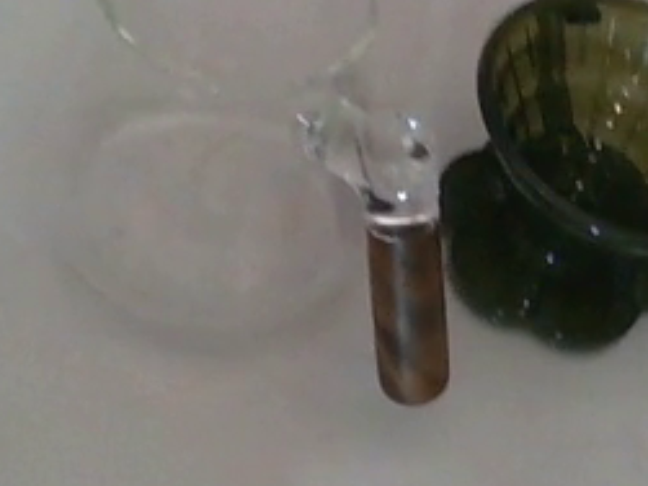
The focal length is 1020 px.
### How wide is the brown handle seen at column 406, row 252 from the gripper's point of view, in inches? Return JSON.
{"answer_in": 0.8}

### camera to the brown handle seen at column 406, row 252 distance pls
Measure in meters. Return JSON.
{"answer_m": 0.276}

